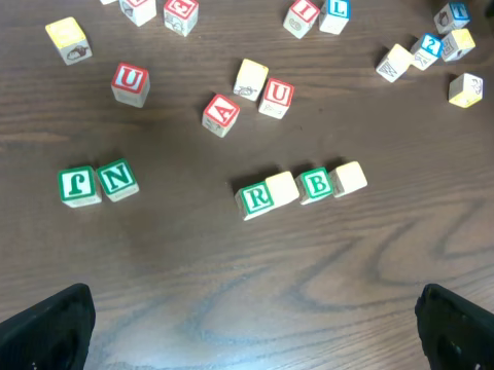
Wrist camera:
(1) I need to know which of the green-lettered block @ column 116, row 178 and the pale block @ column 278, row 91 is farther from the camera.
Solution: pale block
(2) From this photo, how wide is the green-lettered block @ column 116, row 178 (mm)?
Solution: 29
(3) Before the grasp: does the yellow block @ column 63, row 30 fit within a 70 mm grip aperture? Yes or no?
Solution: Yes
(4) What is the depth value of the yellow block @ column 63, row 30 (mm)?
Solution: 342
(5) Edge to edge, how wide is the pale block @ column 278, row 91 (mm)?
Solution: 31
